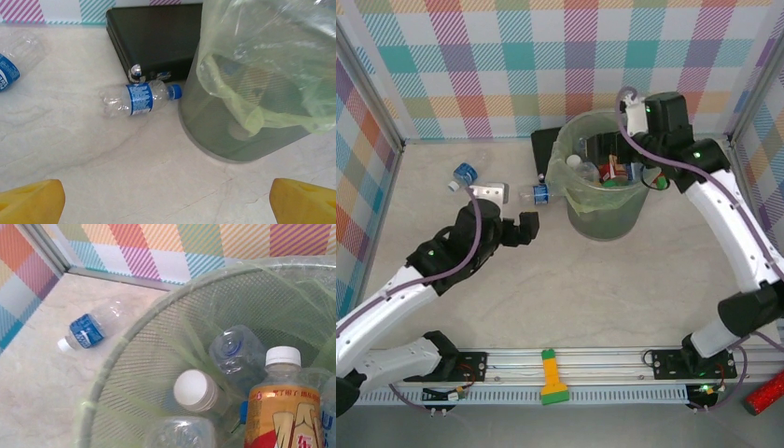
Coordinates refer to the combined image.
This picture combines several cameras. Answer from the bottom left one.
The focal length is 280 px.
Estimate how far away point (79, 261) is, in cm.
78.7
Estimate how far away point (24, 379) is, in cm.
62.7
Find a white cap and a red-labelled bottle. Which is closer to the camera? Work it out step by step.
White cap: pixel (194, 393), depth ≈ 26.9 cm
Red-labelled bottle: pixel (282, 440), depth ≈ 20.6 cm
Comparison: 20.6 < 26.9
Closer to the camera: red-labelled bottle
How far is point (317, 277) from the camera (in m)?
0.209
